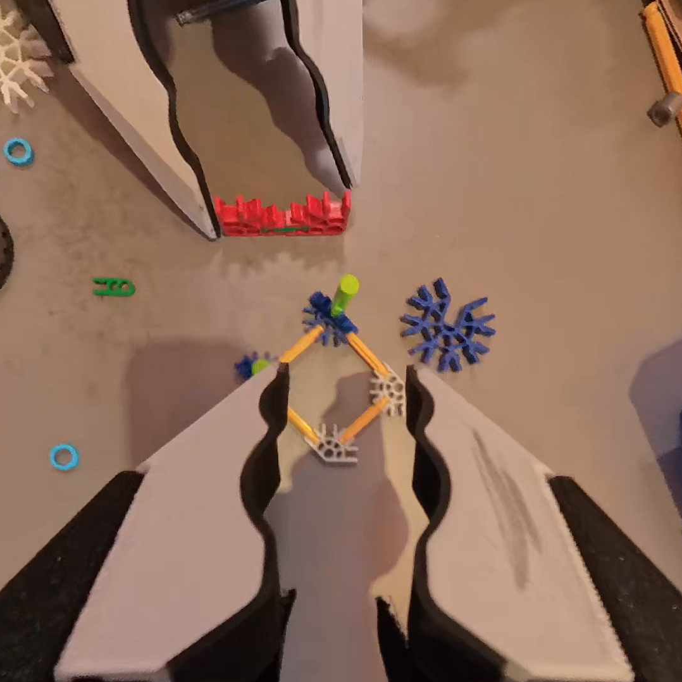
Tell me how far it is between the spot at (617,202) and the spot at (348,290). Use centimetres. Estimated: 13.1cm.
Where along the depth axis is the spot at (74,28), counting from the camera (centimetres)? Looks like 16.0cm.
Along the viewing direction, how far away is the spot at (438,398) (centimetres)? About 11.6cm from the camera.
Camera distance of the spot at (526,441) (centimetres)? I'd say 20.6cm.
I want to know how far the spot at (70,388) is from the spot at (438,398). Use centimetres. I get 14.4cm.
what is distance between the spot at (526,441) and the spot at (74,28)
Use centimetres. ~20.2cm
